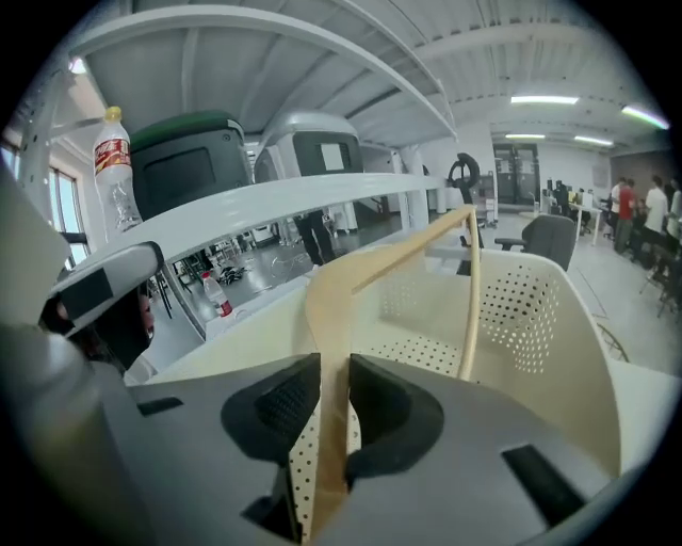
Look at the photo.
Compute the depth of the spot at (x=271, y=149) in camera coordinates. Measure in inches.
13 inches
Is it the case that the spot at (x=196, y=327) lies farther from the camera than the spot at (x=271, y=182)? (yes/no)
yes
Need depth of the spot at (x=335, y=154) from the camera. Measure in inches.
16 inches
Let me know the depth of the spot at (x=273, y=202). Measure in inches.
7 inches
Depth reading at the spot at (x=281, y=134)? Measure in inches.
13 inches
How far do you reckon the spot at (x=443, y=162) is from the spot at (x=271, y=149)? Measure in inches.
191 inches
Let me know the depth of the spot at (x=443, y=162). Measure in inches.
126 inches
